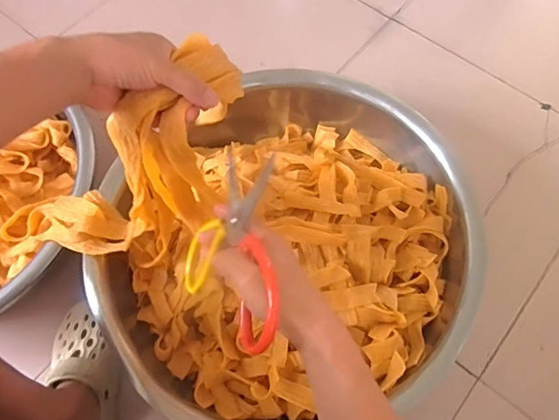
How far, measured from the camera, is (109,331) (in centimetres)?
66.8

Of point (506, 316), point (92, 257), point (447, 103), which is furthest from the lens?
point (447, 103)

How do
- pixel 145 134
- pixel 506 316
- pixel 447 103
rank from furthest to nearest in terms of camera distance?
1. pixel 447 103
2. pixel 506 316
3. pixel 145 134

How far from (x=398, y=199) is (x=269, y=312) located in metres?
0.461

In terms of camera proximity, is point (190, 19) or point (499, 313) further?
point (190, 19)

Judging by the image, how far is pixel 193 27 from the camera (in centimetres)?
111.0

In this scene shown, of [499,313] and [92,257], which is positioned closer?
[92,257]

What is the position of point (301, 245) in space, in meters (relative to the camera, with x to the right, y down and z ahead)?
(0.033, 0.052, 0.666)

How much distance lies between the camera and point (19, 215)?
2.512 feet

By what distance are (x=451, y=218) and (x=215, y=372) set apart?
44.7 centimetres

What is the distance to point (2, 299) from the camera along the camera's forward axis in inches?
27.53

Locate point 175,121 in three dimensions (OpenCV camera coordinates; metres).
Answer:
(-0.095, -0.082, 0.424)

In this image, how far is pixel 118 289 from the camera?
2.530 feet

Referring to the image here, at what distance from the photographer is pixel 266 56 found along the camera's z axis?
3.562 feet

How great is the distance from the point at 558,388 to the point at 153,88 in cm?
78.8

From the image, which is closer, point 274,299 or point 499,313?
point 274,299

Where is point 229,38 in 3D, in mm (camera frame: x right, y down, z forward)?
(-120, -414, 1100)

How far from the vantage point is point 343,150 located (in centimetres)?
87.1

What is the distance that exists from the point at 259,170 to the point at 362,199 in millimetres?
179

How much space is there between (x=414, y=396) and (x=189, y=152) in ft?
1.414

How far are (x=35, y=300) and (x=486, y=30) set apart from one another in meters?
1.163

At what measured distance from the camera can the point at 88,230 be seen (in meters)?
0.684

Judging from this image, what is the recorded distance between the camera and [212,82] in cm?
43.5
